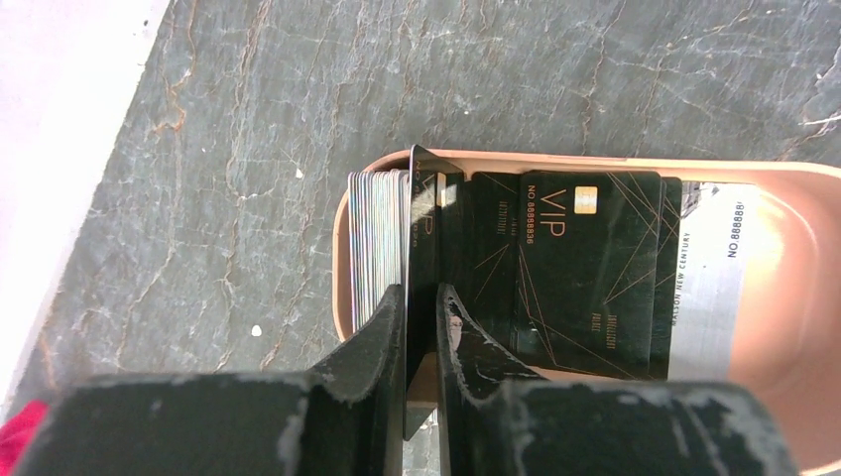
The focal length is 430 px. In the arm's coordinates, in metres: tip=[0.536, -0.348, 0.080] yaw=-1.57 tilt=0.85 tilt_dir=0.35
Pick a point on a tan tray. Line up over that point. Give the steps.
Tan tray: at (786, 349)
Going straight down, the gripper lands at: (467, 266)
Error right in the picture ≈ 0.126 m
Error up in the picture ≈ -0.025 m
Picture right, in the arm's axes = (cos(yaw), sin(yaw)) = (cos(-1.57), sin(-1.57)) = (0.001, -1.000)
Picture up, in the arm's axes = (-sin(yaw), cos(yaw)) = (1.000, 0.001)
Move = error right * picture right + error up * picture up = 0.126 * (0.001, -1.000) + (-0.025) * (1.000, 0.001) = (-0.025, -0.126) m
Goal = tip + move = (0.536, -0.348) + (-0.025, -0.126) = (0.511, -0.474) m
Distance to move = sqrt((-0.025)^2 + (-0.126)^2) = 0.128 m
Lined up to begin with (within 0.02 m)? 0.128 >= 0.02, so no
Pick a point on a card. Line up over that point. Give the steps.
Card: at (591, 210)
Going straight down, the gripper lands at: (467, 266)
Error right in the picture ≈ 0.054 m
Error up in the picture ≈ 0.027 m
Picture right, in the arm's axes = (cos(yaw), sin(yaw)) = (cos(-1.57), sin(-1.57)) = (0.001, -1.000)
Picture up, in the arm's axes = (-sin(yaw), cos(yaw)) = (1.000, 0.001)
Move = error right * picture right + error up * picture up = 0.054 * (0.001, -1.000) + 0.027 * (1.000, 0.001) = (0.027, -0.054) m
Goal = tip + move = (0.536, -0.348) + (0.027, -0.054) = (0.563, -0.402) m
Distance to move = sqrt(0.027^2 + (-0.054)^2) = 0.060 m
Lined up to begin with (within 0.02 m)? 0.060 >= 0.02, so no
